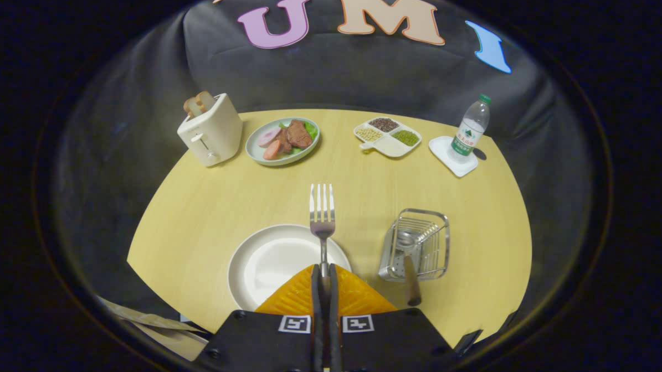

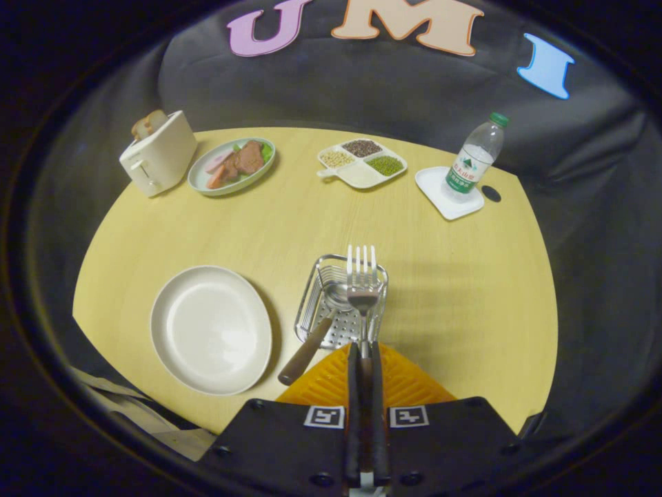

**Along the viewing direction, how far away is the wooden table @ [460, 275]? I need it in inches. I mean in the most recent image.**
Roughly 12.3 inches

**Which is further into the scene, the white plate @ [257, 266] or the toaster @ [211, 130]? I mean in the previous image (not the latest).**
The toaster

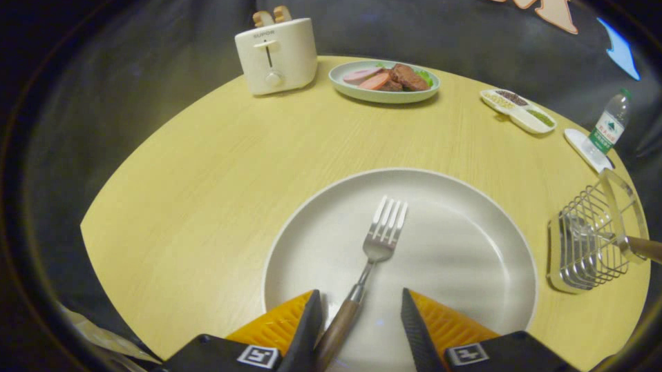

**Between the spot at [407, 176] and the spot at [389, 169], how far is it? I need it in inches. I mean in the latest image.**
Roughly 0.7 inches

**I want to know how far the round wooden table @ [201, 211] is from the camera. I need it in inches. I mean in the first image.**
Roughly 14.5 inches

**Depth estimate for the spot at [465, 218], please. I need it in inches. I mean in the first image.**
Roughly 11.8 inches

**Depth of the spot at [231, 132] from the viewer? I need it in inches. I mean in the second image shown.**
Roughly 23.7 inches

